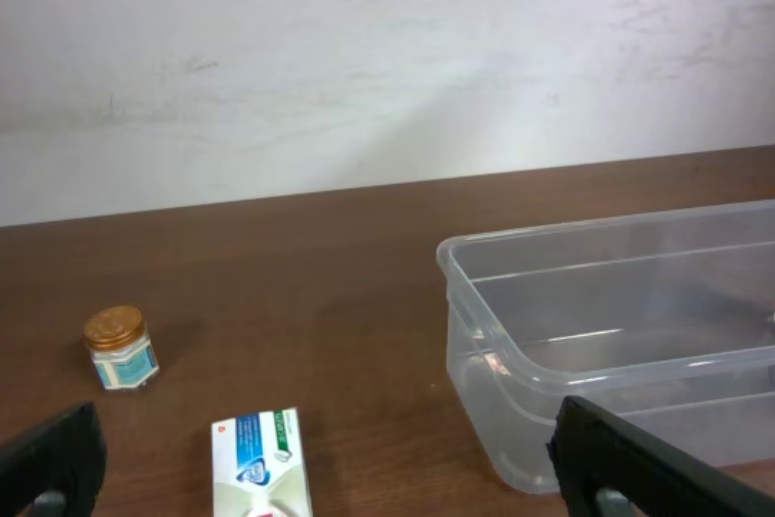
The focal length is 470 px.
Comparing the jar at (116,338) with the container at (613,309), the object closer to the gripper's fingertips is the jar.
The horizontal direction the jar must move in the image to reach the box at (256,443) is right.
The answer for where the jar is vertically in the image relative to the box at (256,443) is up.
